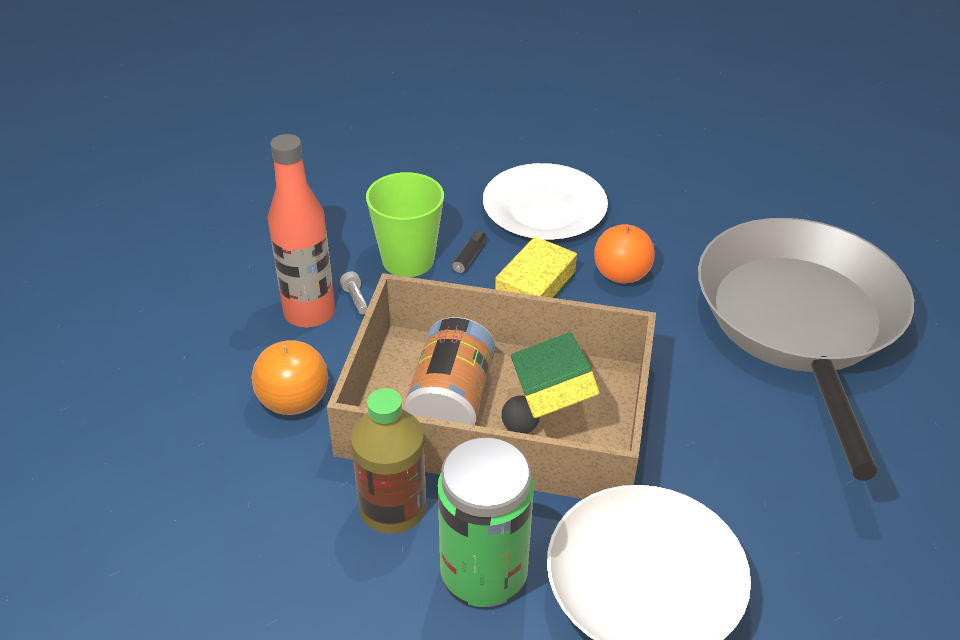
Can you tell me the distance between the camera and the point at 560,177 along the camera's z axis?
138.9 centimetres

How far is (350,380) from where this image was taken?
1.054 m

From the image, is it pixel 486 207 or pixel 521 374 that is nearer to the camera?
pixel 521 374

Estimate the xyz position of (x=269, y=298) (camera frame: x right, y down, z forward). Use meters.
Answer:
(-0.247, -0.025, 1.230)

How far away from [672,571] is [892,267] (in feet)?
1.611

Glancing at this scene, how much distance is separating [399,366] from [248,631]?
339 millimetres

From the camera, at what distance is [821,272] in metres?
1.266

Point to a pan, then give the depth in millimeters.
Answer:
(808, 306), 1222 millimeters

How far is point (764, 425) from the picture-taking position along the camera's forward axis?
1096 mm

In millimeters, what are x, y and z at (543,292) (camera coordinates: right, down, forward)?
(72, -31, 1191)

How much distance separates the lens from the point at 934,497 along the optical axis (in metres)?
1.030

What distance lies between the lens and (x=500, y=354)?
3.815 feet

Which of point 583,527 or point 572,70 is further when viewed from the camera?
point 572,70

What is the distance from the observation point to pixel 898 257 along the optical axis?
129.4cm

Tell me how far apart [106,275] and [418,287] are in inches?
15.64

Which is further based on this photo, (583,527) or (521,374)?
(521,374)

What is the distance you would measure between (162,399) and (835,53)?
3.816ft

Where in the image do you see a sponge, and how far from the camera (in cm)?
[554,375], 101.4 cm

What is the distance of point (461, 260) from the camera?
4.117 ft
